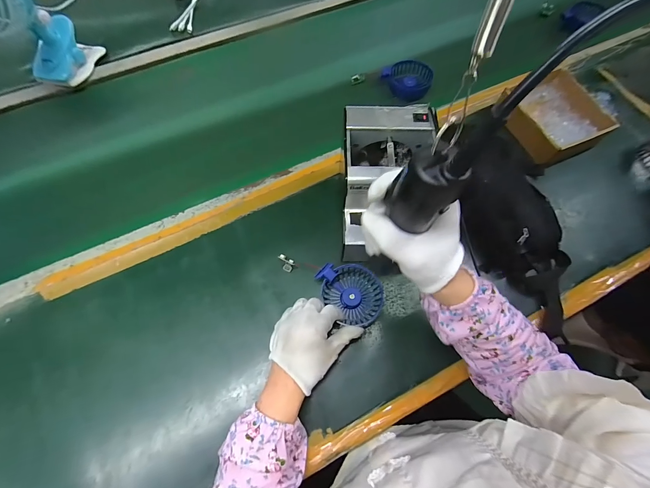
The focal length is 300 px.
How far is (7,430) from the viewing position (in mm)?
393

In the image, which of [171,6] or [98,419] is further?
[171,6]

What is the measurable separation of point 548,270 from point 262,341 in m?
0.44

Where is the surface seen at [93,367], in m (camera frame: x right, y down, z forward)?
(-0.326, 0.174, 0.429)

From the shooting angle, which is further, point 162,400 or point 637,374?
point 637,374

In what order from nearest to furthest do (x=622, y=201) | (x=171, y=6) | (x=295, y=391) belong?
(x=295, y=391) < (x=622, y=201) < (x=171, y=6)

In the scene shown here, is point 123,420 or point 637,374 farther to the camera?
point 637,374

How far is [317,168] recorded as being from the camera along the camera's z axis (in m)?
0.54

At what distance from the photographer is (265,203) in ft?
1.69

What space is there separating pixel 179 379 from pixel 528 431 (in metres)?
0.41

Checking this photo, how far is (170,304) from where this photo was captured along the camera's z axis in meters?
0.46

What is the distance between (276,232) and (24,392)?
403 mm

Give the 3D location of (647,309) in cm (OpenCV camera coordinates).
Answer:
(64.3, 13.1, 57.6)

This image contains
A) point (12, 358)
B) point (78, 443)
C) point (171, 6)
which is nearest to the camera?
point (78, 443)

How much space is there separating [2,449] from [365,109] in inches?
24.96

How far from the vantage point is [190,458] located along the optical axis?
1.240 feet

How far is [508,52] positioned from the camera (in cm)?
61.3

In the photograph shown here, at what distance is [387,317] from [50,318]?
50.0cm

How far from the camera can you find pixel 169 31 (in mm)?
688

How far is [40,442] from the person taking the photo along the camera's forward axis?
38.8 cm

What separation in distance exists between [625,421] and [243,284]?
434 mm

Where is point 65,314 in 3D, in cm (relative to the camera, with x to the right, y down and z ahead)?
(-38.6, 10.5, 45.6)

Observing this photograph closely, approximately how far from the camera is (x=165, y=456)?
380mm
